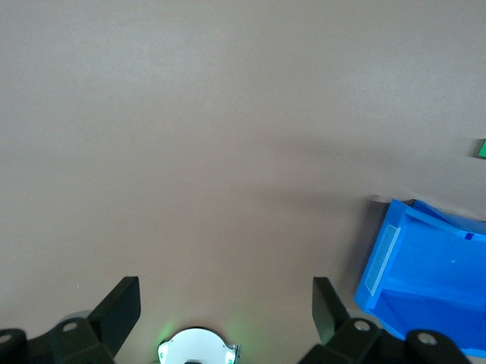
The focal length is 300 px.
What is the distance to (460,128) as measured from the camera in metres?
0.56

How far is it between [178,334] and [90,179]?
395mm

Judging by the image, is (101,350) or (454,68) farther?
(454,68)

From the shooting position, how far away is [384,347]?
100mm

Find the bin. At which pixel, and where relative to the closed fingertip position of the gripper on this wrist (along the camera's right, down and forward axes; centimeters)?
(425, 266), offset (40.6, 11.5, 47.6)

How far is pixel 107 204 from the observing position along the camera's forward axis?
59.0 cm

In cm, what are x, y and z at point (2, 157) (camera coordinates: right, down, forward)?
(-46.8, -5.4, 56.3)

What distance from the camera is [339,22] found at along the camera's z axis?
19.74 inches

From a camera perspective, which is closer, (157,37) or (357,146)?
(157,37)

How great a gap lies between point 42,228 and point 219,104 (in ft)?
1.47

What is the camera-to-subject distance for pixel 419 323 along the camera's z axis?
0.58m

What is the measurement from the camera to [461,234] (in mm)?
473

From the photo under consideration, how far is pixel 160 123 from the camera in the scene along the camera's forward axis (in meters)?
0.55

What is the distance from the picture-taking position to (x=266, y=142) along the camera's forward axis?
21.98 inches

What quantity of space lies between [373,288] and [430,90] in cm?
39.0

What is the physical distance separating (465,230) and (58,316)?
0.83m

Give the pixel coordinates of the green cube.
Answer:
(480, 148)

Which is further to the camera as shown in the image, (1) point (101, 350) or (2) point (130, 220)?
(2) point (130, 220)

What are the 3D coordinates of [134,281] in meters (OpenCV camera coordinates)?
(-0.055, 0.048, 0.146)
